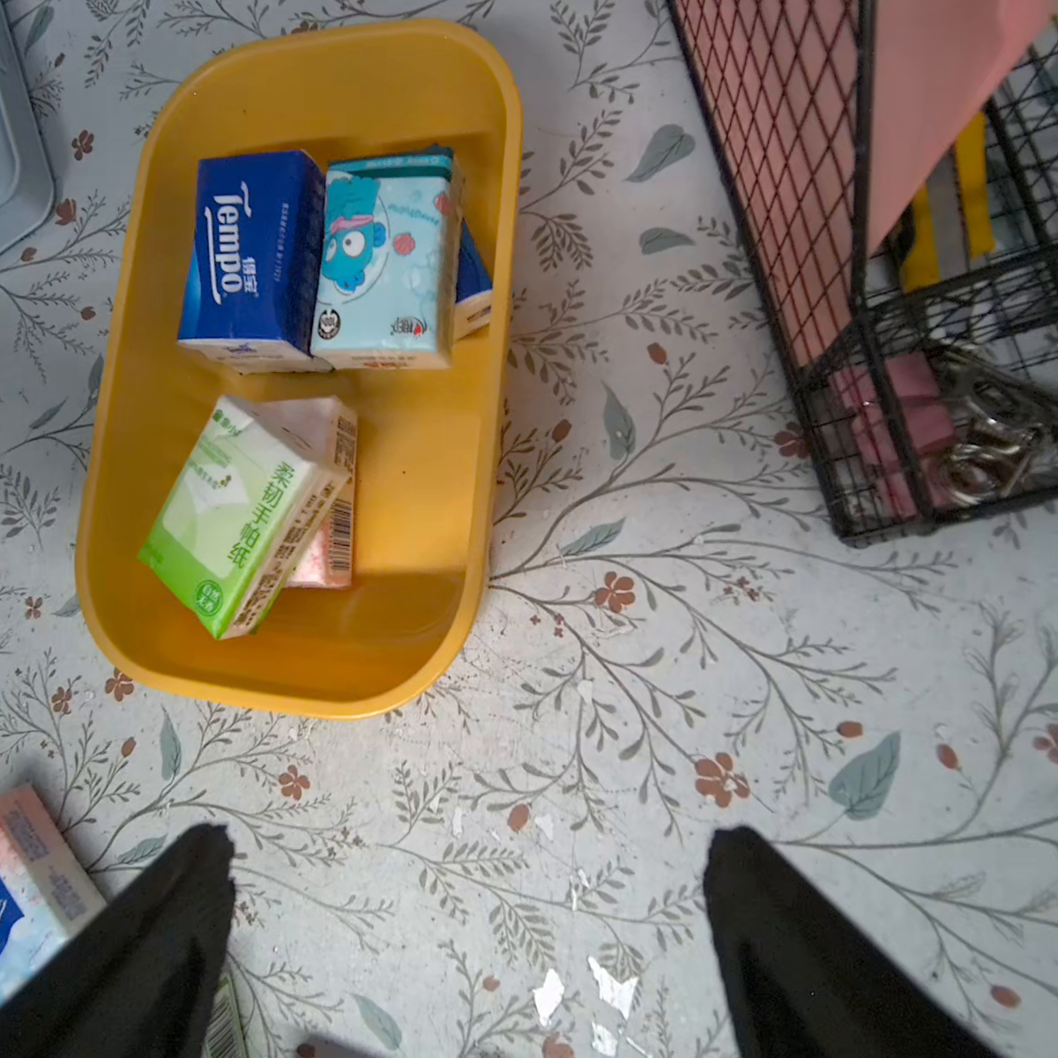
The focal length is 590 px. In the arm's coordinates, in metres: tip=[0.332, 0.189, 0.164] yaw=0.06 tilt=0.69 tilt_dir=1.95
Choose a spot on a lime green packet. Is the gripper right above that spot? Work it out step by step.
Lime green packet: pixel (251, 497)
Where the gripper would land: (573, 724)
Gap right in the picture ≈ -0.111 m
Gap up in the picture ≈ 0.080 m
Picture right, in the arm's axes = (cos(yaw), sin(yaw)) = (cos(0.06), sin(0.06)) = (0.998, 0.060)
Picture up, in the arm's axes = (-sin(yaw), cos(yaw)) = (-0.060, 0.998)
Move = gap right × picture right + gap up × picture up = -0.111 × (0.998, 0.060) + 0.080 × (-0.060, 0.998) = (-0.116, 0.073) m
Target = tip + move = (0.332, 0.189) + (-0.116, 0.073) = (0.216, 0.262) m
Distance to move = √((-0.116)² + 0.073²) = 0.137 m
Lined up (within 0.02 m)? 0.137 ≥ 0.02, so no
